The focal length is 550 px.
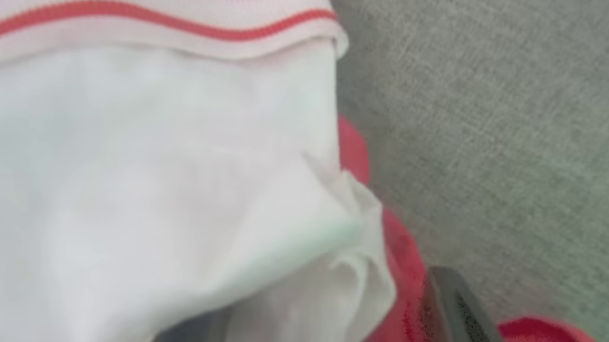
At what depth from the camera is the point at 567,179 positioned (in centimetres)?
11.4

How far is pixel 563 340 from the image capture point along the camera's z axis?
0.11 m

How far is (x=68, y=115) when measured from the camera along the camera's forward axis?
0.10 meters

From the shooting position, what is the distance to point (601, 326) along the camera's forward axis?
108mm

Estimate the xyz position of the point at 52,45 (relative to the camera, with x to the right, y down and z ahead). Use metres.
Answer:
(-0.042, -0.021, 0.094)

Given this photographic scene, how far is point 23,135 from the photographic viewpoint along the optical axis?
0.09 metres

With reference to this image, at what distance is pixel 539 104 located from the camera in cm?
11.8

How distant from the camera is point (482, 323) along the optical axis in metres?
0.09

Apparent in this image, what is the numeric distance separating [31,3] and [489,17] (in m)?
0.09

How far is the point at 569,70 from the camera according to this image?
117mm

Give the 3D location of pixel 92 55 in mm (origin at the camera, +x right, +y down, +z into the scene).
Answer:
(-36, -20, 96)

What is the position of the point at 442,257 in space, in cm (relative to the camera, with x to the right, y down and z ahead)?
(3.0, 1.9, 12.0)

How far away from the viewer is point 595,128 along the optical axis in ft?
0.37

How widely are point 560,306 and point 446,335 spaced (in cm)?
3.7
